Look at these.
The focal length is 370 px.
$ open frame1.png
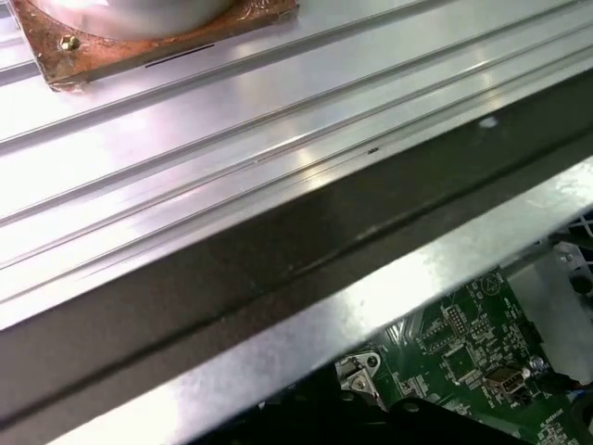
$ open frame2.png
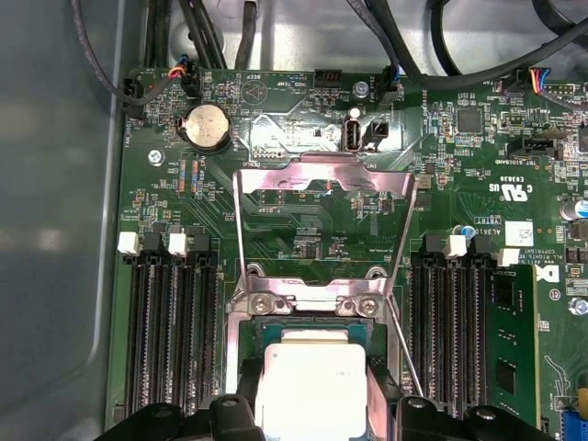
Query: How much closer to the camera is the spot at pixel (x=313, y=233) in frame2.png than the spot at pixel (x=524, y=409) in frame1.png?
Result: 37 mm
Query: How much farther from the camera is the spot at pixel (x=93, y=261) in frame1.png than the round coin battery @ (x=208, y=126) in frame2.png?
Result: 28 mm
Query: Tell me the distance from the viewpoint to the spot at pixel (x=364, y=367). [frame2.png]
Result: 150 mm
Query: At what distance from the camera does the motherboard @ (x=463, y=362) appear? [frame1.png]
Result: 201 mm
